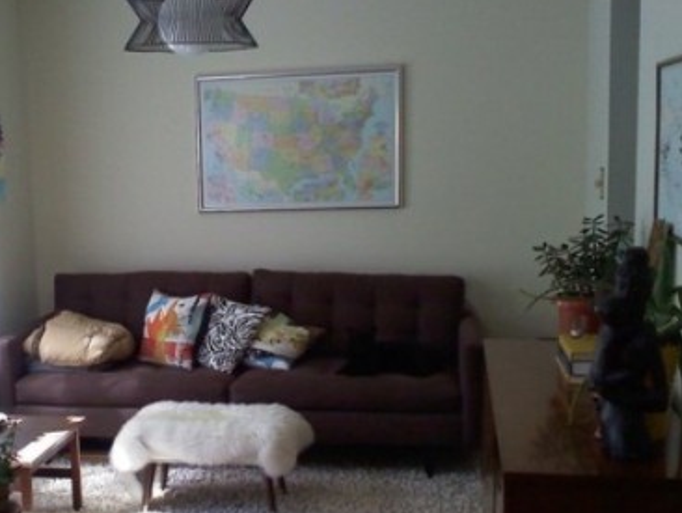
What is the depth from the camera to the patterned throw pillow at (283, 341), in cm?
503.1
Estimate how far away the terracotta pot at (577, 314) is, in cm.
319.7
